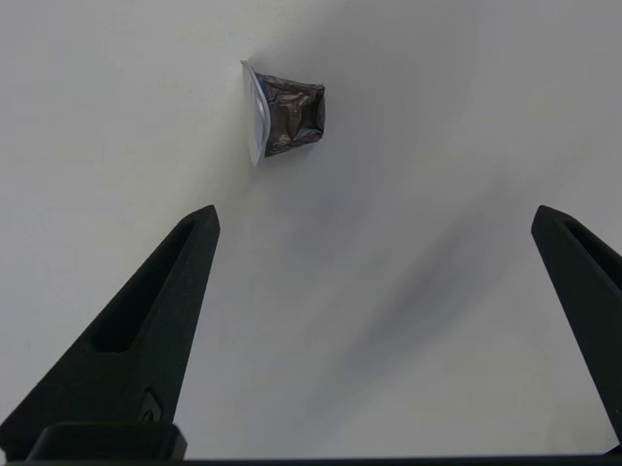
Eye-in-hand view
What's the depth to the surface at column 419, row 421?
23.4 cm
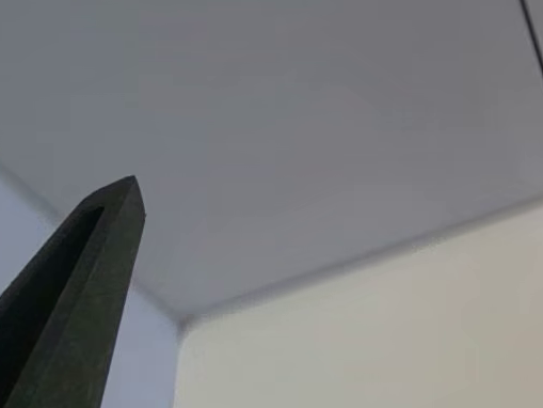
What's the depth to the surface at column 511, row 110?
50.2 cm
